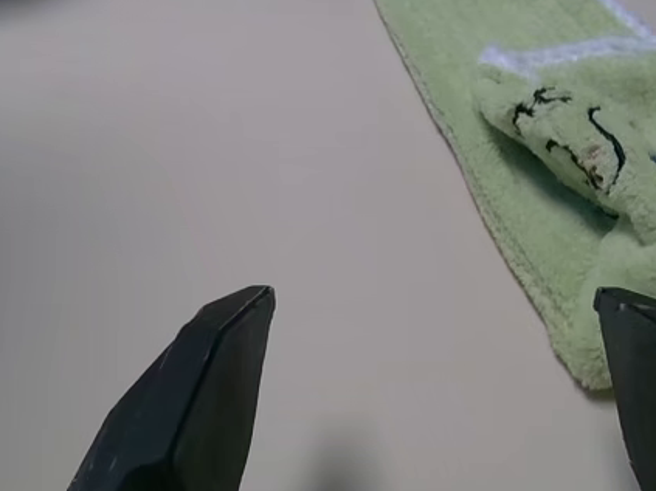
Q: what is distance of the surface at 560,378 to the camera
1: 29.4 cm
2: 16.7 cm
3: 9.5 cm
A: 2: 16.7 cm
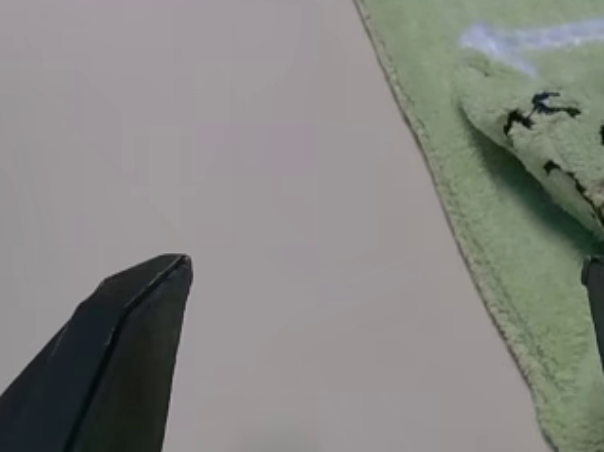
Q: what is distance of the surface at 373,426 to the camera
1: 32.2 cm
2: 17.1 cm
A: 2: 17.1 cm
